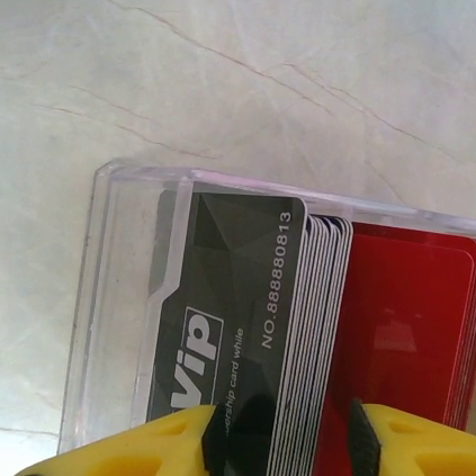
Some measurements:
gripper-frame offset to the black card near (226, 315) - left by 1.3 centimeters; up by 2.0 centimeters; forward by 1.3 centimeters
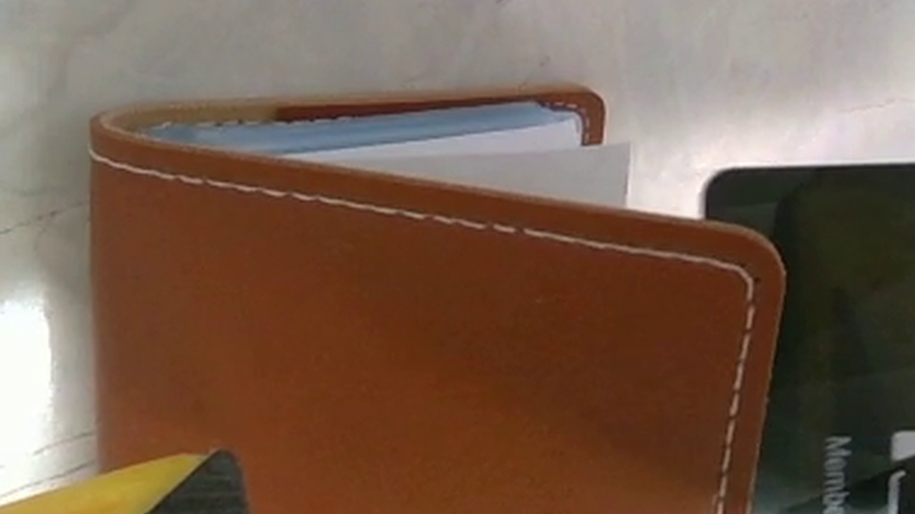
gripper-frame offset to the wallet near (485, 400) - left by 0.8 centimeters; up by 1.0 centimeters; forward by 0.4 centimeters
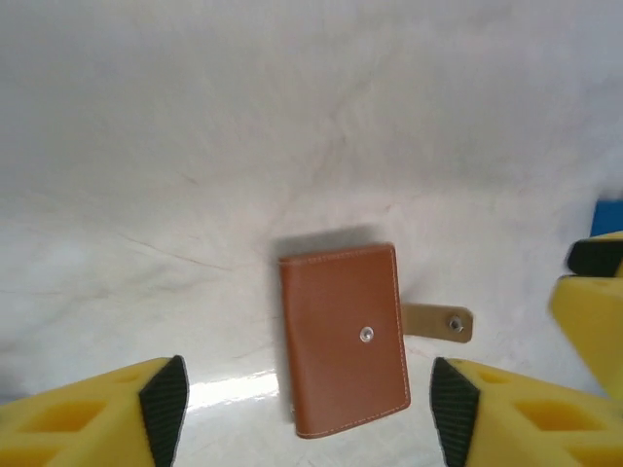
gripper-frame offset to the reddish-brown leather card holder near (348, 379) - right by 2.5 centimeters; down by 10.2 centimeters; forward by 9.5 centimeters
